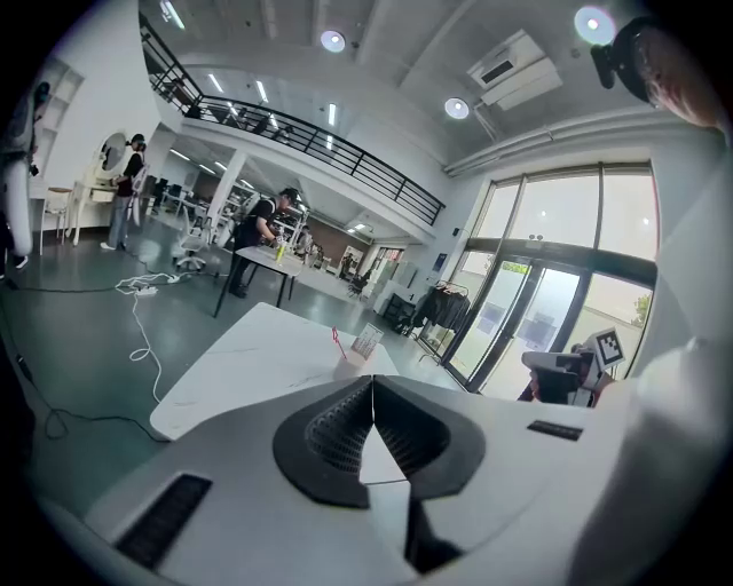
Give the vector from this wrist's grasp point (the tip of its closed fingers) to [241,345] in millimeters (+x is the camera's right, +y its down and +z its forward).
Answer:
(-403, 114, 345)

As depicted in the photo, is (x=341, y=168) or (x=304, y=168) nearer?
(x=304, y=168)

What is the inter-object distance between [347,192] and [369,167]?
988 mm

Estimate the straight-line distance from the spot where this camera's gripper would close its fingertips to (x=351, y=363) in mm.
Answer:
438

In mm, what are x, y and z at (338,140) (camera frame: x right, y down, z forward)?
(-724, -3681, 3381)

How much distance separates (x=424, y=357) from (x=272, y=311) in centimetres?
307.9

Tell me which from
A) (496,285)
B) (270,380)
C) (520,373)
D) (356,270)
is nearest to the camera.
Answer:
(270,380)

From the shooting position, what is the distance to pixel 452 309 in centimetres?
289.4

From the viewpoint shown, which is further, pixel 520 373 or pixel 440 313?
pixel 440 313

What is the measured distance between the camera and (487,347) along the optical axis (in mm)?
2456

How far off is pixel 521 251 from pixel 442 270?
1.659m

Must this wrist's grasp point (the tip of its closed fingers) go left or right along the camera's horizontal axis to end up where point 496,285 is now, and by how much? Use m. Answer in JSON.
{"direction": "right", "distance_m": 2.298}

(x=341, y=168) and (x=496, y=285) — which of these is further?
(x=341, y=168)

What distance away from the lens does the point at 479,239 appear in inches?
131.00

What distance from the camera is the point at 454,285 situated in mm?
3329

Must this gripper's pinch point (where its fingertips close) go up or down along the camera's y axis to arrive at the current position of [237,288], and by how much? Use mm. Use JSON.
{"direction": "up", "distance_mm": 87}

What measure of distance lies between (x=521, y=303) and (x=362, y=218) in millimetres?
4788

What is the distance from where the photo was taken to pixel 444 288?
124.80 inches

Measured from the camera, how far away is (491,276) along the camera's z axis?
2822 mm

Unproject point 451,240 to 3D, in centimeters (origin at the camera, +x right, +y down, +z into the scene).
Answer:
(196.2, -118.9, 375.4)

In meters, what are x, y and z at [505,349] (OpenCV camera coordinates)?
(2.072, 0.883, 2.139)

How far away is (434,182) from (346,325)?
4557 millimetres

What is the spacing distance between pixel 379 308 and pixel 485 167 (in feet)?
15.465

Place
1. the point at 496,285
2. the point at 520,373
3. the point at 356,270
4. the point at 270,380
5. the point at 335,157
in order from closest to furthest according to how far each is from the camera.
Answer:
the point at 270,380 → the point at 520,373 → the point at 496,285 → the point at 335,157 → the point at 356,270

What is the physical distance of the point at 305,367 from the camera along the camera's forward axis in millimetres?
519

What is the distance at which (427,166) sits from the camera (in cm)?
414.1

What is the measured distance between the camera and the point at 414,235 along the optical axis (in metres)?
4.351
